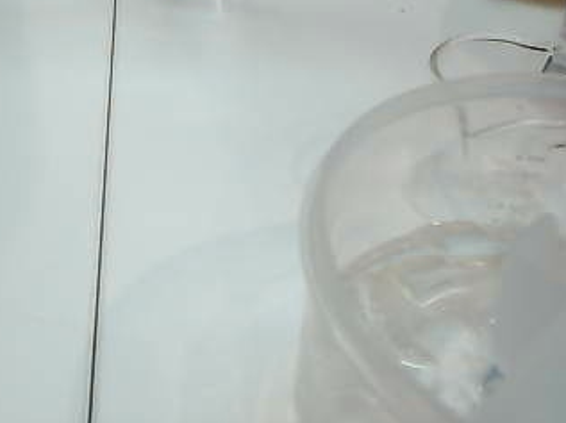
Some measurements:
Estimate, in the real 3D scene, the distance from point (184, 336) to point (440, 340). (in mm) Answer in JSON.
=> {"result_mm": 77}
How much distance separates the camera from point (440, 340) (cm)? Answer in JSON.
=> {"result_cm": 24.4}
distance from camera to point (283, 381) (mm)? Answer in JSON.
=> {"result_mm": 249}
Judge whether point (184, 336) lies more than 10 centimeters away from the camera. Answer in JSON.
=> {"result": true}
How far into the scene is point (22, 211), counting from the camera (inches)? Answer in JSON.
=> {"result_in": 11.5}
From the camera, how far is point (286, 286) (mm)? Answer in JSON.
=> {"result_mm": 280}
